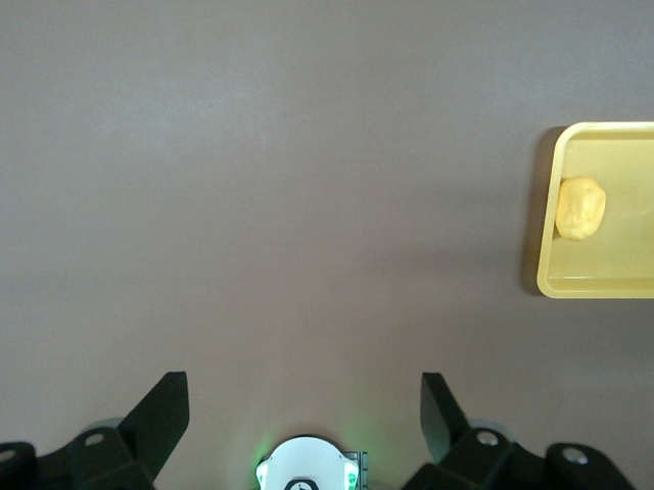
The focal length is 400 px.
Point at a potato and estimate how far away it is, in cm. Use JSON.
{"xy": [581, 206], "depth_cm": 56.4}
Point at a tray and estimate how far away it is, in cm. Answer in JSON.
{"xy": [592, 287], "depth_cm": 61.6}
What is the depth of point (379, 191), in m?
0.602
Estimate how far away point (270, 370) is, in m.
0.688
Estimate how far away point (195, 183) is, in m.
0.610
